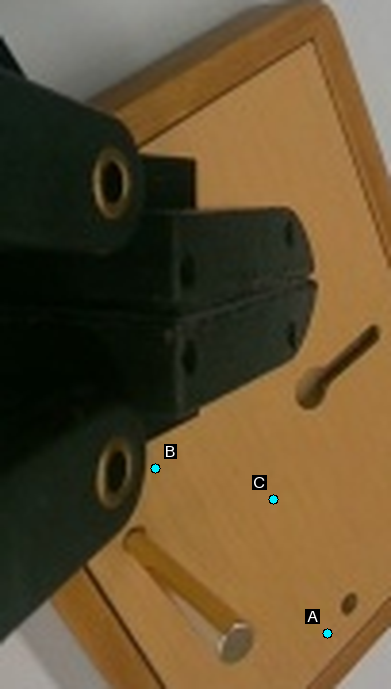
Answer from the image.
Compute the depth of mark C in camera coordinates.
21.7 centimeters

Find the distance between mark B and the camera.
19.2 centimeters

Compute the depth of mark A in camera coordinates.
24.3 centimeters

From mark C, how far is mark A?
5.1 centimeters

